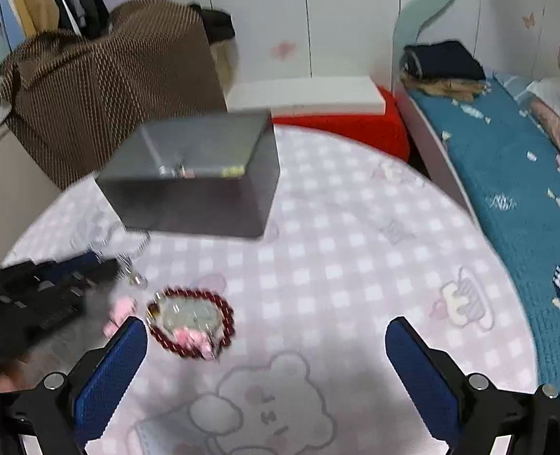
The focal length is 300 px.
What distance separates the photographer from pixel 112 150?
2.157 ft

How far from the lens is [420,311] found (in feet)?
0.603

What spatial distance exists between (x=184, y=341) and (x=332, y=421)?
10.8 cm

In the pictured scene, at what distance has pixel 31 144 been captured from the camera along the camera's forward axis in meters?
0.652

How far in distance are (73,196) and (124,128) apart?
346mm

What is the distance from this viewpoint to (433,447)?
0.122 m

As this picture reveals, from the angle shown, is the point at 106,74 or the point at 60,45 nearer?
the point at 106,74

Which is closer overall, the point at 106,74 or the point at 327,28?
the point at 106,74

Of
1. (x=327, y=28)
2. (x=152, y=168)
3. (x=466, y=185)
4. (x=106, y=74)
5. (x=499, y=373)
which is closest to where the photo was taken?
(x=499, y=373)

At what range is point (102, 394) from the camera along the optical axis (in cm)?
6.5

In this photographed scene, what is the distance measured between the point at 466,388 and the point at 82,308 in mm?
199

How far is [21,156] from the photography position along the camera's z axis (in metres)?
0.635

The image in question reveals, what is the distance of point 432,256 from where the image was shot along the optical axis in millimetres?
211

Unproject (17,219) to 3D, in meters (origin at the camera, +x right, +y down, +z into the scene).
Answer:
(-0.787, -0.033, 0.630)

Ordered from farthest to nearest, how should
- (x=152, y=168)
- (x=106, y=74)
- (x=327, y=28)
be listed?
(x=327, y=28) > (x=106, y=74) > (x=152, y=168)

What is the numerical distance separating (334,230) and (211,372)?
0.144 m

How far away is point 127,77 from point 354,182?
56.4cm

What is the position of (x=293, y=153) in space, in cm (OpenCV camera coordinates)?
(1.5, -7.9, 31.3)

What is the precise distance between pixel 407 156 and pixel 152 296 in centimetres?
115.6

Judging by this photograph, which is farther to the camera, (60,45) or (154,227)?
(60,45)

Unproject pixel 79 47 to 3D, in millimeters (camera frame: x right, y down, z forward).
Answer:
(-454, -425, 475)

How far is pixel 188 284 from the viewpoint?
22.2cm

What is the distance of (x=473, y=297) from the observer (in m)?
0.183
